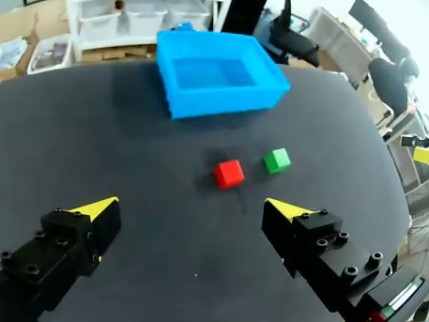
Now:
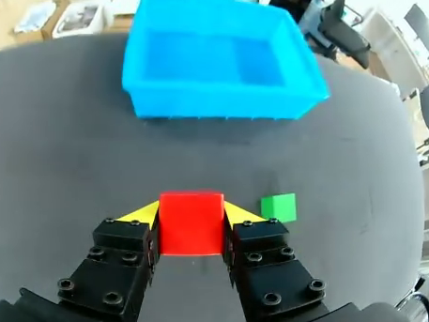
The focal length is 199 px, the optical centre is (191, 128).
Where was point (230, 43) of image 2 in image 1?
[216, 64]
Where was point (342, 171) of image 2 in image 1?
[310, 136]
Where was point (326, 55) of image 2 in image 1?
[280, 62]
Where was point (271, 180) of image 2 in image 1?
[266, 146]
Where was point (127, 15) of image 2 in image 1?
[94, 50]
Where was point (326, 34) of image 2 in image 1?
[277, 44]
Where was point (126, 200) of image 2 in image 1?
[179, 175]
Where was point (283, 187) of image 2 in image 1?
[274, 150]
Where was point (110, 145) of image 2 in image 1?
[156, 140]
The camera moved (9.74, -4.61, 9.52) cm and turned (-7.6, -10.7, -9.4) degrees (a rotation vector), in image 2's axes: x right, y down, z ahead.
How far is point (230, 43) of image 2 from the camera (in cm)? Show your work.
In image 1: (216, 64)
Lens distortion: too large to triangulate
Depth: about 29.6 cm
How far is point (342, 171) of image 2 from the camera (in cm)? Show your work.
In image 1: (310, 136)
Lens distortion: too large to triangulate
Depth: about 23.6 cm
